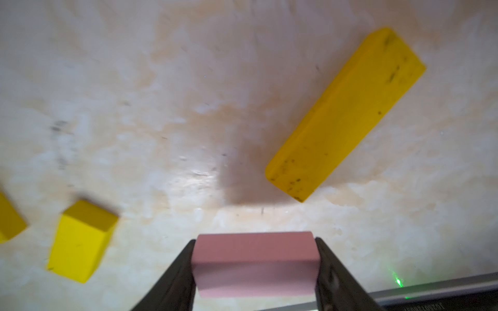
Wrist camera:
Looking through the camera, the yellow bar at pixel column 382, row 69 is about 8.6 centimetres away.
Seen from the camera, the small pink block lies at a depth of 8.1 centimetres.
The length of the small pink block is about 5.9 centimetres.
